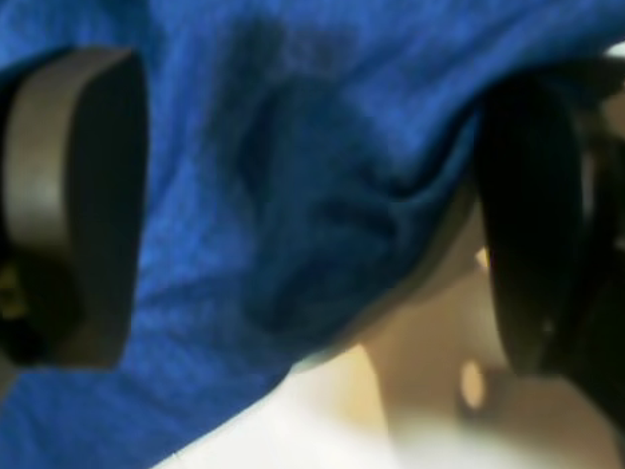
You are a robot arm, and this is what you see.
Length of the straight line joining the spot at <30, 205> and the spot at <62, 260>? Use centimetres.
0.7 centimetres.
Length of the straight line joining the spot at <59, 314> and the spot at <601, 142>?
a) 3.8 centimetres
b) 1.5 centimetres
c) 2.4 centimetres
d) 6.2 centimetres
d)
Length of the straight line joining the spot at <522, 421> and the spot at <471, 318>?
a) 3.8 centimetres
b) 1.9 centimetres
b)
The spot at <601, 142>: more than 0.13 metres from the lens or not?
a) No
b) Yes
a)
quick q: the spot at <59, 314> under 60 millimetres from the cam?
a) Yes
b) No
b)
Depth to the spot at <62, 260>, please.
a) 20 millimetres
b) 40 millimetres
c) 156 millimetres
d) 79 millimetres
d)
